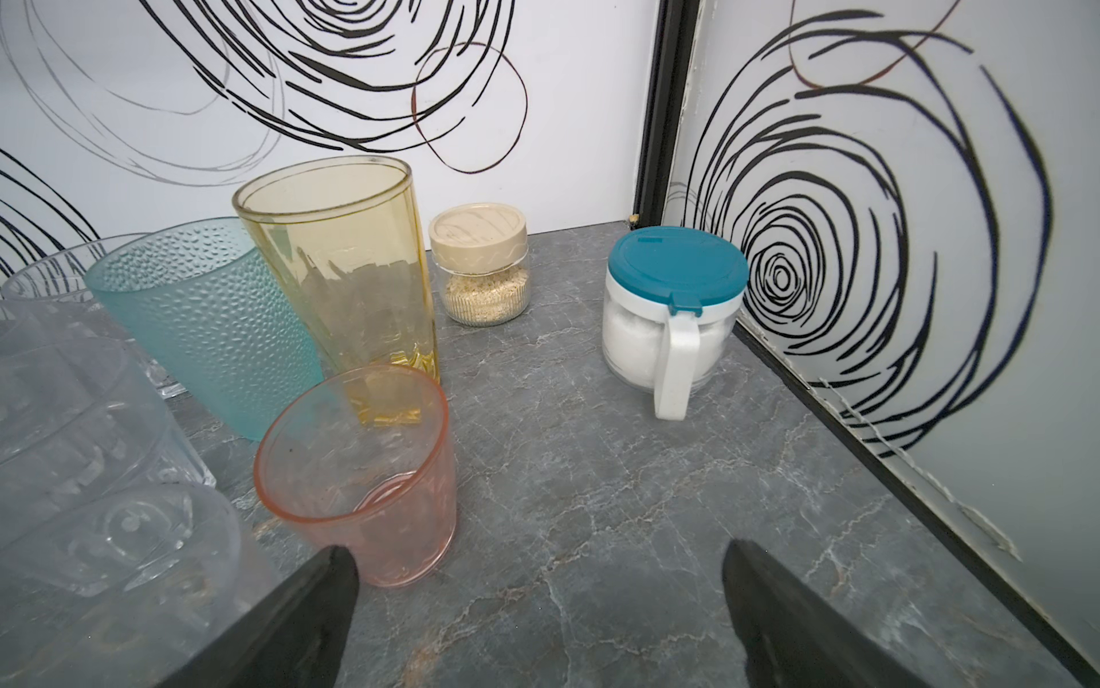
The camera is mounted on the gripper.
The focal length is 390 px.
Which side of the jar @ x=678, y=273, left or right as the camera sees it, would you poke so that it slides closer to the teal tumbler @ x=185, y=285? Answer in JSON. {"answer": "right"}
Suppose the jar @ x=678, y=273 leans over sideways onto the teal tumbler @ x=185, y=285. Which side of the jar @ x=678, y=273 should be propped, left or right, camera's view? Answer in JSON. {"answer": "left"}
